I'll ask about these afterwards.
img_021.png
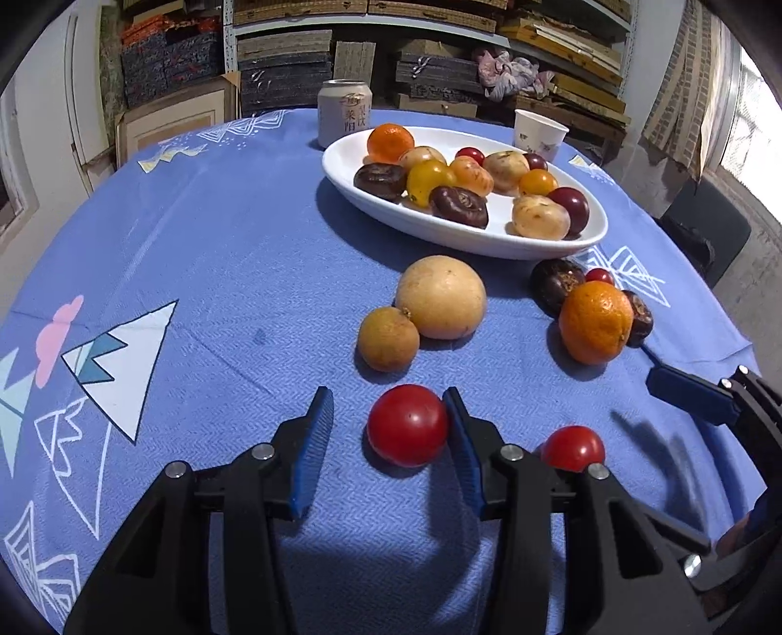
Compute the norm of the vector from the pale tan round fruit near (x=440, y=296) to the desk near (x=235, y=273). approximately 129 millimeters
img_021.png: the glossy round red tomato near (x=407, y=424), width approximately 29 millimeters
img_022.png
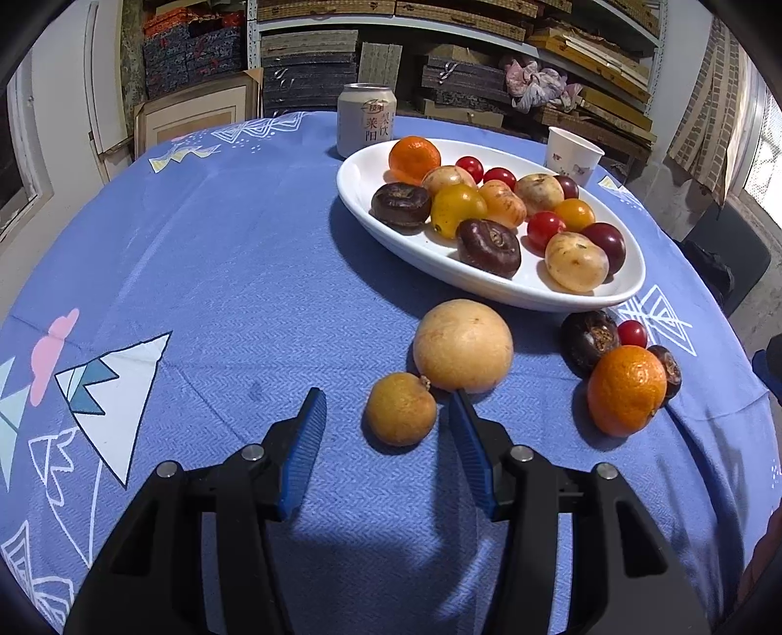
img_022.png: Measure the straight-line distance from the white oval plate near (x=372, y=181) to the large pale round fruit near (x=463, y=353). approximately 179 millimeters
